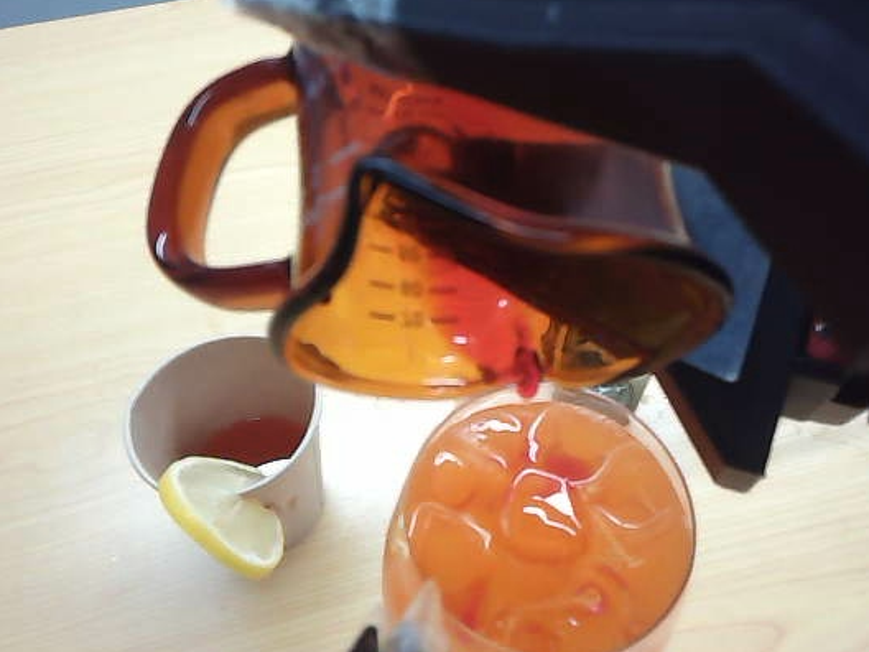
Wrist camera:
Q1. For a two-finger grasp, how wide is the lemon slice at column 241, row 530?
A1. approx. 5.2 centimetres

